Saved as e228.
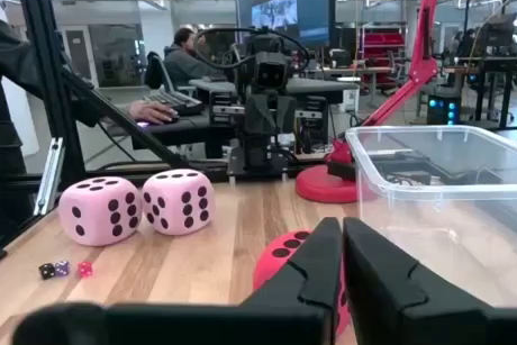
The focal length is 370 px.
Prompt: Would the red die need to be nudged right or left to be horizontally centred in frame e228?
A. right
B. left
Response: A. right

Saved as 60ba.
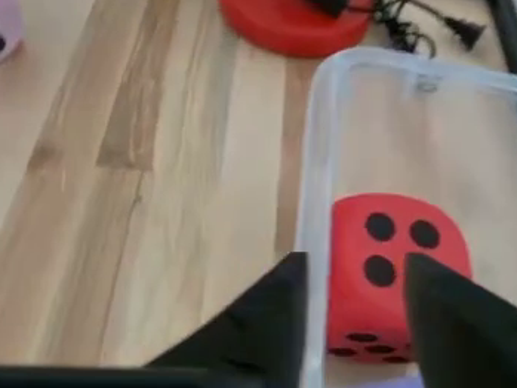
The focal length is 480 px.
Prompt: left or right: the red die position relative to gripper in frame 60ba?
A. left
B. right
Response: B. right

